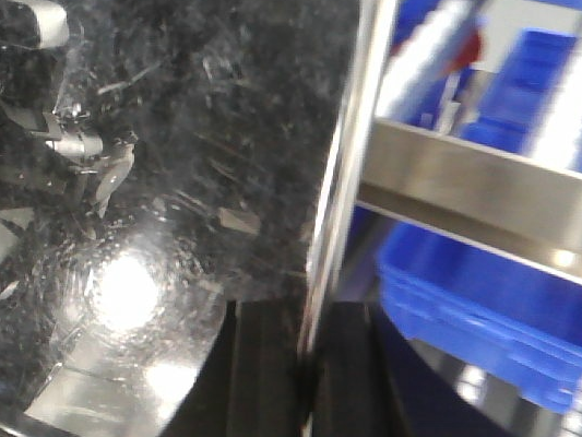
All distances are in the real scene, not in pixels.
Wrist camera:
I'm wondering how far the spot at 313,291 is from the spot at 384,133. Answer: Approximately 0.309 m.
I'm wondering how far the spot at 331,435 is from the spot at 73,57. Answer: Approximately 0.136 m.
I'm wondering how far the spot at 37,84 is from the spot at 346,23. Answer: Approximately 0.104 m.
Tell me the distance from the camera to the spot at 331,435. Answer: Approximately 0.079 m.
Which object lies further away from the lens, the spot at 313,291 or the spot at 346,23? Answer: The spot at 346,23.
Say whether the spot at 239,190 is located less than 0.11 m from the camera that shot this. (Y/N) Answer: N.
